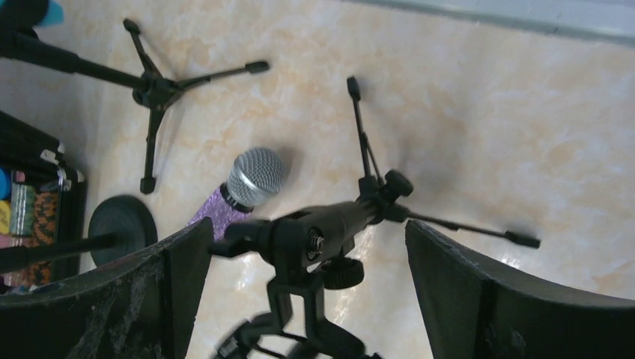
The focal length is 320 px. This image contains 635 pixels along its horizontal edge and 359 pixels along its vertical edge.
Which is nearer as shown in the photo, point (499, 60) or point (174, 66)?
point (499, 60)

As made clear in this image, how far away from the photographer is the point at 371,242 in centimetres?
29.2

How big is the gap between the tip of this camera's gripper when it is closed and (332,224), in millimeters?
16

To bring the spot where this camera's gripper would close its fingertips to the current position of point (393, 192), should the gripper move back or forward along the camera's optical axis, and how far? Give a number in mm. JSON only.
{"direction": "forward", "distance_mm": 91}

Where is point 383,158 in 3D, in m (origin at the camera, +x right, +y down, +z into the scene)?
(0.058, -0.020, 0.287)

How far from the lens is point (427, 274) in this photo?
119 millimetres

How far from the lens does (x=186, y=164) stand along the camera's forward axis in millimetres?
374

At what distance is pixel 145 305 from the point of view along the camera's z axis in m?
0.088

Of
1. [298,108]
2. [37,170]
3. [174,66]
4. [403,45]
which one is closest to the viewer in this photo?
[403,45]

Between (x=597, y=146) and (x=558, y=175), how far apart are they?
0.102 feet

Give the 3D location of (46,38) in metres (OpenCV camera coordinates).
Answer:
(-0.400, -0.211, 0.471)

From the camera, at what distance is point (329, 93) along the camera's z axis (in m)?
0.306

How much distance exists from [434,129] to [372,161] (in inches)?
2.31

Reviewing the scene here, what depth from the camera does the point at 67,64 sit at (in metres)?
0.261

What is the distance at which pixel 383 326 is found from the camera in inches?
11.39

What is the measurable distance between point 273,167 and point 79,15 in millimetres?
395

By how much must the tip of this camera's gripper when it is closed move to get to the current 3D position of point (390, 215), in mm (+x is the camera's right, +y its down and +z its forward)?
(59, 5, 97)

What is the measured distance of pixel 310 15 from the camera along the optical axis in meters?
0.312

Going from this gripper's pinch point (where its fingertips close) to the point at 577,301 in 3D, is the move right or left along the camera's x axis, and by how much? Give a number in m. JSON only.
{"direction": "right", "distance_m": 0.051}

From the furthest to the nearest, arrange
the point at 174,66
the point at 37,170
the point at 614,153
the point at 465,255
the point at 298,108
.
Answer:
the point at 37,170 > the point at 174,66 > the point at 298,108 > the point at 614,153 > the point at 465,255

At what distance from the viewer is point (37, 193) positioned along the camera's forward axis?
41.5 centimetres

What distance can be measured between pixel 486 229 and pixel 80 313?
0.266m

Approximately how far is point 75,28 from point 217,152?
1.003ft

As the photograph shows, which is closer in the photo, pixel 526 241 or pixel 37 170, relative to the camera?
pixel 526 241

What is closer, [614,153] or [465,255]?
[465,255]

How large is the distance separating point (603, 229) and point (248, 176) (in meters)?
0.273

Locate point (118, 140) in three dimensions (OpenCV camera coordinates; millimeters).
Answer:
(-258, -53, 416)
